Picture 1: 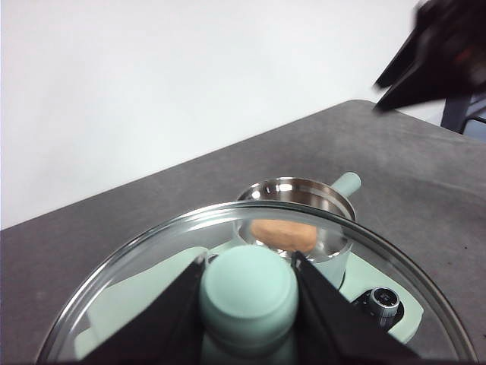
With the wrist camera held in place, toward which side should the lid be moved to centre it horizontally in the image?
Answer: right
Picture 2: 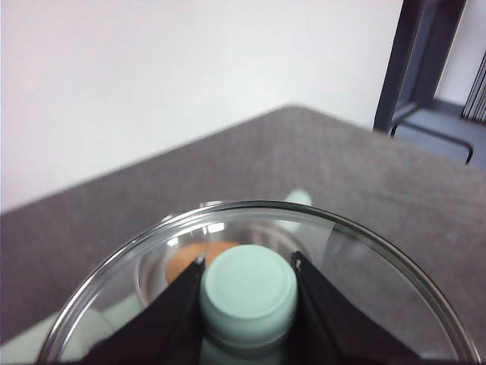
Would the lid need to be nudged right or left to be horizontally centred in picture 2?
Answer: left
